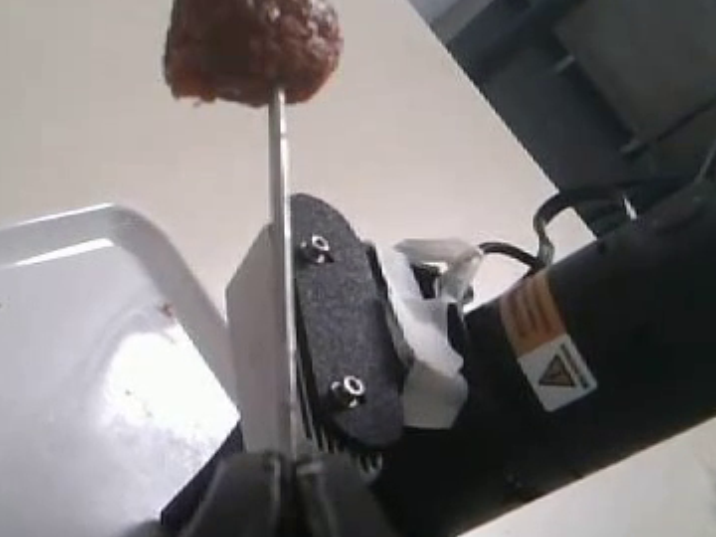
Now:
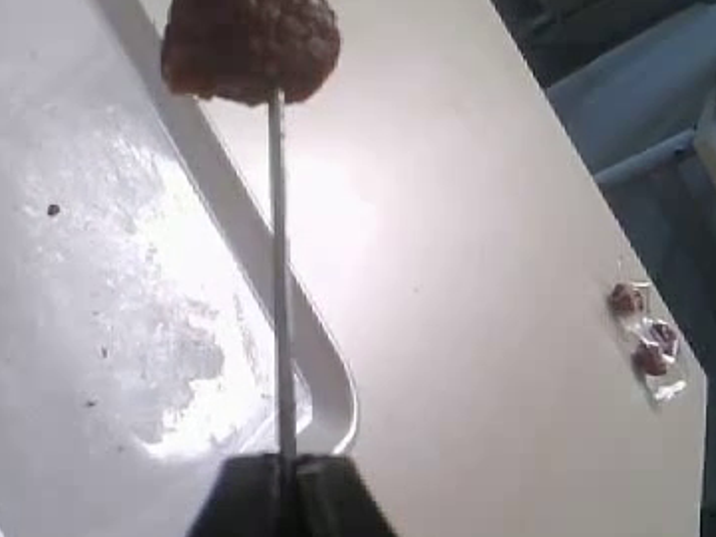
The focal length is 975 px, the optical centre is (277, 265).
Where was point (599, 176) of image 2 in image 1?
hidden
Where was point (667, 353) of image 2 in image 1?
out of view
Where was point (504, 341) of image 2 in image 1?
out of view
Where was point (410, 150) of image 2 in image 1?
hidden
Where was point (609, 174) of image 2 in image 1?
out of view
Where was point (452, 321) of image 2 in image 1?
out of view
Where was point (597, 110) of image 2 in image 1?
hidden
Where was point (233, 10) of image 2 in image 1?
moved
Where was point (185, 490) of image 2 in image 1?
out of view
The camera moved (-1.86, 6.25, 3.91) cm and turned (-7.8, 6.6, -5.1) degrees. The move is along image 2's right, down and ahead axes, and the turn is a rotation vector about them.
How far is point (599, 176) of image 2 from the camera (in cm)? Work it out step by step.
Same point in image 1: hidden, so can't triangulate
Estimated depth ≈ 195.7 cm
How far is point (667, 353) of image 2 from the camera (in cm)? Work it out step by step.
Same point in image 1: out of view, so can't triangulate
Estimated depth ≈ 75.0 cm
